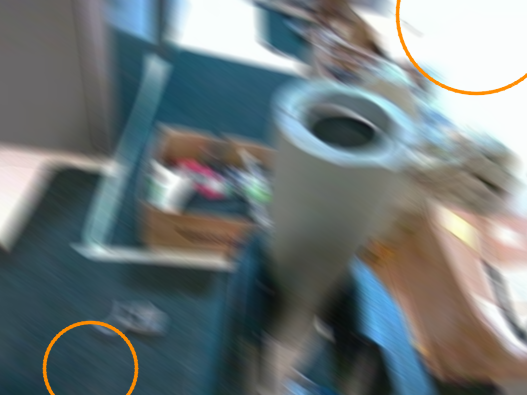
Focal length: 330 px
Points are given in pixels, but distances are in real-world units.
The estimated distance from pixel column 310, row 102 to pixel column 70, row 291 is 34.0 inches.
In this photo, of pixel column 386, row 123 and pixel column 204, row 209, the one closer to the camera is pixel column 386, row 123.
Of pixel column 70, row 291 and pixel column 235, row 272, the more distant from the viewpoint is pixel column 70, row 291.
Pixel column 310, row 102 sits 2.8 inches from the camera.
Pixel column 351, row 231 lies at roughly 2.5 inches from the camera.
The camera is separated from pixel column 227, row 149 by 40.5 inches.
